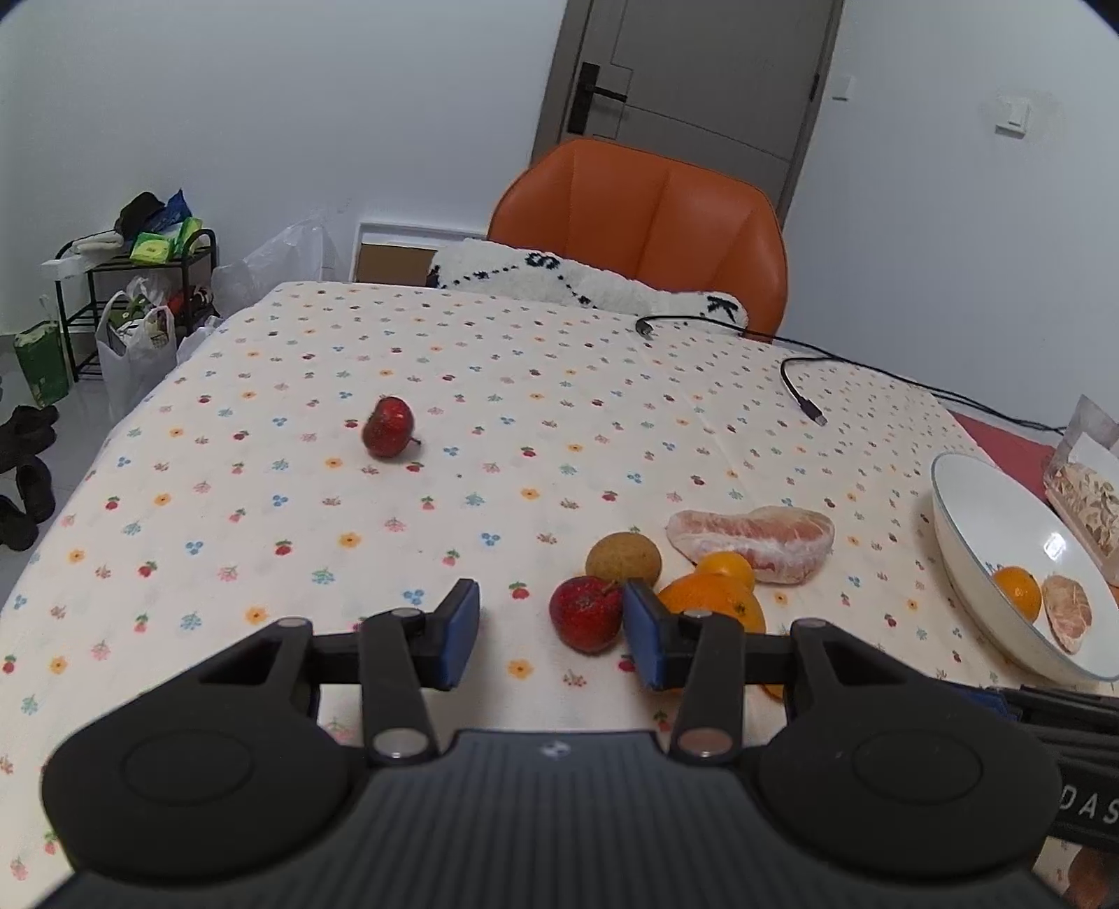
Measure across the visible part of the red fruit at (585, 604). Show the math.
Actual span ≈ 2.5 cm
Opposite edges: (585, 576), (585, 652)
Apparent span = 652 - 576 = 76 px
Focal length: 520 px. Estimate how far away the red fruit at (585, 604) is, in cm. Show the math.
Depth = focal length · actual span / apparent span = 520 · 2.5 / 76 = 17.1 cm
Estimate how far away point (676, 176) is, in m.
0.754
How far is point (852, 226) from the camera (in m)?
1.199
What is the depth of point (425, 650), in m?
0.102
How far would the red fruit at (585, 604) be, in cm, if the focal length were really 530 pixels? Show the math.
Depth = focal length · actual span / apparent span = 530 · 2.5 / 76 = 17.4 cm
